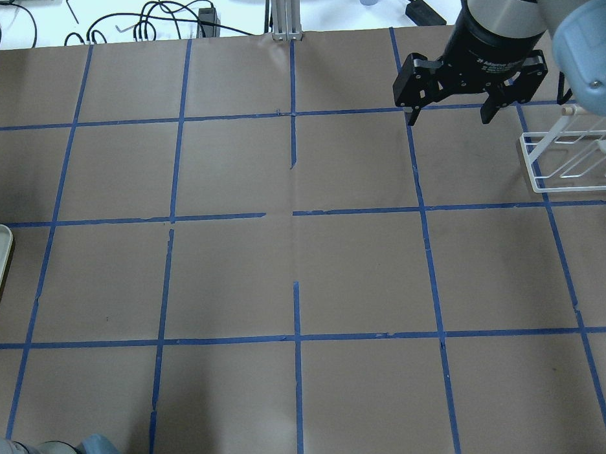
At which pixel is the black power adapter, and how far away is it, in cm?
(417, 10), 117.0 cm
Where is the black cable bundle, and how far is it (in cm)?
(148, 16), 119.2 cm
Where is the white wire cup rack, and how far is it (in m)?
(596, 158), 0.880 m
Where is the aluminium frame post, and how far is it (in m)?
(286, 20), 1.010 m
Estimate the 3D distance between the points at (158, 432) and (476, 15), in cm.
72.7
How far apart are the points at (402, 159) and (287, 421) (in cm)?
54.2
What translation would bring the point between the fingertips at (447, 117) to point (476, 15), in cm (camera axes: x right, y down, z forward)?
-3.4, -5.1, -16.8
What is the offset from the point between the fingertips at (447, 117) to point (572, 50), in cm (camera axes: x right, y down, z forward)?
-3.1, 2.7, -29.3
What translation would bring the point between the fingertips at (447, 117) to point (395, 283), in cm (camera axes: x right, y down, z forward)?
-0.2, 24.2, 25.4
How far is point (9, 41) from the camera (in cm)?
123.0
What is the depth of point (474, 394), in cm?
73.3
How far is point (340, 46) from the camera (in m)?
1.049
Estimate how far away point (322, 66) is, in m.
1.036
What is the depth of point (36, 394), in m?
0.771
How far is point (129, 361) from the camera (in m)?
0.782
